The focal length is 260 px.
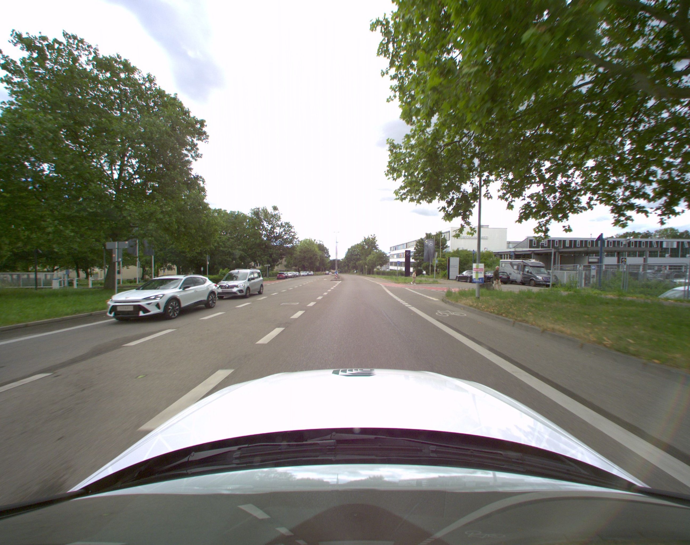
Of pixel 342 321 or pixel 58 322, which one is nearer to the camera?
pixel 342 321

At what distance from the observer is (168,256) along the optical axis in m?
37.2

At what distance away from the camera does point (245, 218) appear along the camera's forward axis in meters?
59.4

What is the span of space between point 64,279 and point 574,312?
142 ft

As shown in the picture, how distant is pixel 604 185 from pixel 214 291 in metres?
15.9

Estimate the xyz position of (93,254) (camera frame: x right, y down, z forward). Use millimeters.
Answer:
(-39607, -2493, 39955)

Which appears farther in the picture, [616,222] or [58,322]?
[616,222]

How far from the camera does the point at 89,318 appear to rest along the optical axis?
9174 mm

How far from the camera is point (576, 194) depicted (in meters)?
10.1

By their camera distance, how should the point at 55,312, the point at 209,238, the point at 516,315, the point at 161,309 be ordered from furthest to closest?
the point at 209,238 → the point at 55,312 → the point at 161,309 → the point at 516,315

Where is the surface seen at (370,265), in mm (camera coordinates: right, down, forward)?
(5832, -1596, 74197)

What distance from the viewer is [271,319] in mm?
8289

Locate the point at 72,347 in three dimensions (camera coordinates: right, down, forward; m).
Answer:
(-5.90, 1.61, 5.49)

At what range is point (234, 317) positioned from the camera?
865 centimetres

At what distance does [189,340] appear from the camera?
19.1ft

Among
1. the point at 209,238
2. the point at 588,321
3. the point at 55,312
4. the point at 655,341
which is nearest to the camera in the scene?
the point at 655,341

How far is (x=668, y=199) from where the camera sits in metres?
8.45

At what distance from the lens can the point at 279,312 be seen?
32.0 feet

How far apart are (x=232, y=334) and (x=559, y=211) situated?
12.0 m

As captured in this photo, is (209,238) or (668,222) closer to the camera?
(668,222)

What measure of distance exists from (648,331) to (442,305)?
6.40 metres

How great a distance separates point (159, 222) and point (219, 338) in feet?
45.9

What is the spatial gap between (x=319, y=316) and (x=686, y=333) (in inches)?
321
